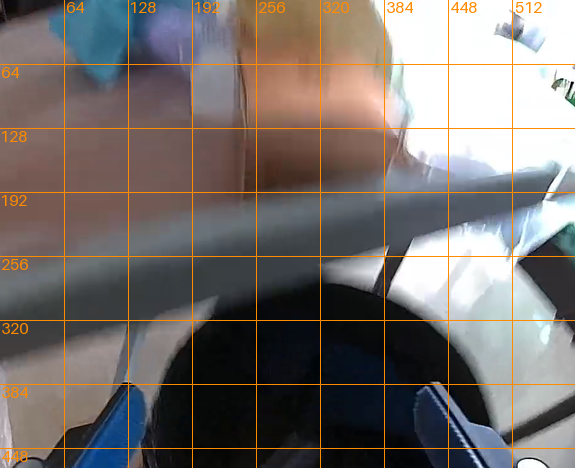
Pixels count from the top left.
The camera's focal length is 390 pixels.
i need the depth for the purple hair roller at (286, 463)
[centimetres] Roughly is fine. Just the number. 33
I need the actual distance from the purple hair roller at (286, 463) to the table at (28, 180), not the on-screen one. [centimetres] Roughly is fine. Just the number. 32
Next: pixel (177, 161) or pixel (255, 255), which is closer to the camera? pixel (255, 255)
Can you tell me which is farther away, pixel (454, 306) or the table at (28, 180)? pixel (454, 306)
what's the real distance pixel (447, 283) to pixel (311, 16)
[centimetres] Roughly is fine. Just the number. 121
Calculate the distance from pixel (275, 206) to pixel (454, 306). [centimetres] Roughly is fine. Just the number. 119
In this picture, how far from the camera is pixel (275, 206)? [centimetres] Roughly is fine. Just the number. 14
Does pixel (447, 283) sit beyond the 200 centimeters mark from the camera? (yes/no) no
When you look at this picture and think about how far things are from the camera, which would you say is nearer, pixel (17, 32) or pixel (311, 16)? pixel (311, 16)
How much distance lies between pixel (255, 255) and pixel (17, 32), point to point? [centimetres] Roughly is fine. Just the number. 45
